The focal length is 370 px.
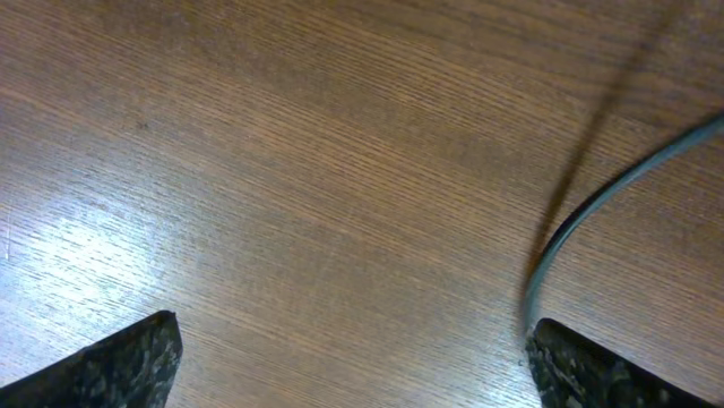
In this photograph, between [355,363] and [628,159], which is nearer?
[628,159]

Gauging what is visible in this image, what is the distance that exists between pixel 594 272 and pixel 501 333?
56mm

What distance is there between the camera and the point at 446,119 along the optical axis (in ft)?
0.594

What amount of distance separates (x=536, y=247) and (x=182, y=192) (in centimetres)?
18.8

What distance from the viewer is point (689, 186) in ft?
0.573

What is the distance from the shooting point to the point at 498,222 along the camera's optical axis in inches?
7.29

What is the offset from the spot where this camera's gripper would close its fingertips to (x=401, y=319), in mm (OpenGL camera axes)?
(21, -27, -101)

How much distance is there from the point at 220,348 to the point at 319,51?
171mm

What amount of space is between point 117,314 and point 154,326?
0.165 meters

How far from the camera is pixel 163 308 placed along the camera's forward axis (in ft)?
0.684

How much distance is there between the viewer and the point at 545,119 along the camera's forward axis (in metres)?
0.177

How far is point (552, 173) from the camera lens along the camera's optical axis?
0.589ft

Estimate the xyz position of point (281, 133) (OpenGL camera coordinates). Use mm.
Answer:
(-42, 37, -189)

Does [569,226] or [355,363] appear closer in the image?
[569,226]

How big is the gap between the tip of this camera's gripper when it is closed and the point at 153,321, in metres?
0.049

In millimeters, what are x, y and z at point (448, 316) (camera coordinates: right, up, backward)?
(45, -59, -194)

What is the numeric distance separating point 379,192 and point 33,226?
0.658 ft

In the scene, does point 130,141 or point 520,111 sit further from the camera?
point 130,141

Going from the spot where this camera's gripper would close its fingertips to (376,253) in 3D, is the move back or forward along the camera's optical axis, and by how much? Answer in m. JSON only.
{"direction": "forward", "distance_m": 0.098}

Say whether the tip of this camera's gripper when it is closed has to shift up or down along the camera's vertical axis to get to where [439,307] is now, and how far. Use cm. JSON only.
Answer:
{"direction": "down", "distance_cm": 2.1}

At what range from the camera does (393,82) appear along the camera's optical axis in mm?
181

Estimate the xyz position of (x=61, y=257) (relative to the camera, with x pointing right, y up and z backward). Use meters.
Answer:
(-0.174, -0.031, -0.210)

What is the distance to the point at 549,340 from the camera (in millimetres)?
89

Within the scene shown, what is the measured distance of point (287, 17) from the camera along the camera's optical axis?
0.182 meters

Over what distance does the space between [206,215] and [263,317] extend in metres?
0.064
